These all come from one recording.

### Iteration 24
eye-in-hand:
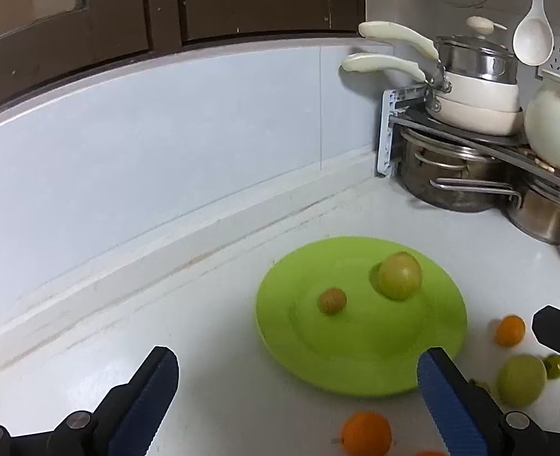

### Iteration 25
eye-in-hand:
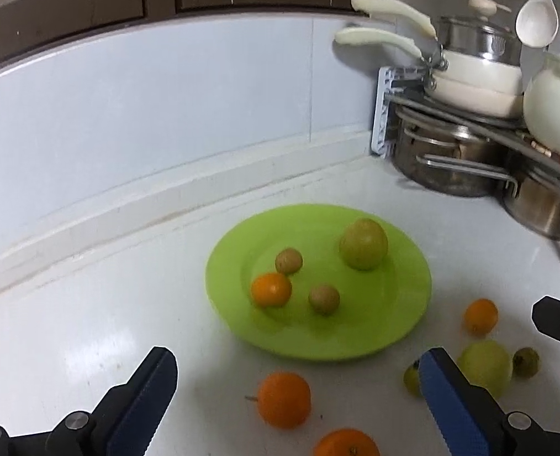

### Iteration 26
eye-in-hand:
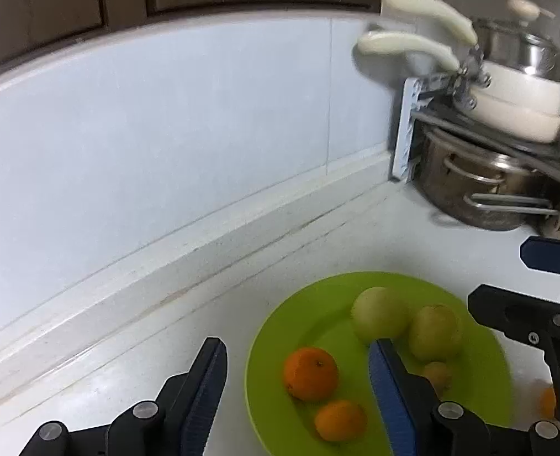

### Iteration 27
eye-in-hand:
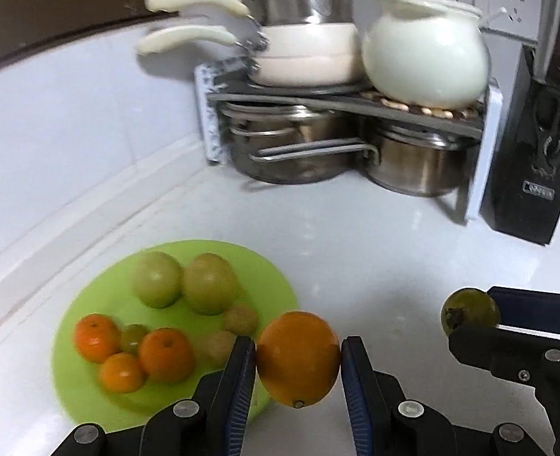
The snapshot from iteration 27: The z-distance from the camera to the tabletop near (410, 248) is 35 cm.
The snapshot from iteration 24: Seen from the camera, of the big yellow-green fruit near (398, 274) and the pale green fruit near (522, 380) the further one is the big yellow-green fruit.
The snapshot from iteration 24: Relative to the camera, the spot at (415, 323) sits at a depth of 33 cm.
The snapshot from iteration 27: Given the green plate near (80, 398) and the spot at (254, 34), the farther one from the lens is the spot at (254, 34).
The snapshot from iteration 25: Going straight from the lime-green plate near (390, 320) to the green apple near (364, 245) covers 8 cm.
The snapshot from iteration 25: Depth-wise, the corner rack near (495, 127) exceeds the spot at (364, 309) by 10 cm.
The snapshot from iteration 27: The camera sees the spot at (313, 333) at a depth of 12 cm.
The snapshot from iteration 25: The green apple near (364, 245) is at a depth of 33 cm.
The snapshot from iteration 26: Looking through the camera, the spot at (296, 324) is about 29 cm away.
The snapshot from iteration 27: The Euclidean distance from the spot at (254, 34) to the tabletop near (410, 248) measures 35 cm.
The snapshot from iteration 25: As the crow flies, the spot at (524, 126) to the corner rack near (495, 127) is 5 cm.
